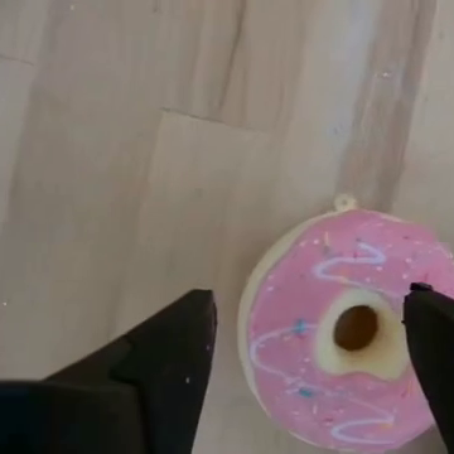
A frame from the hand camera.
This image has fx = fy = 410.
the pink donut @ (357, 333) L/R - Right
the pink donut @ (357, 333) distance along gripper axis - 17 millimeters
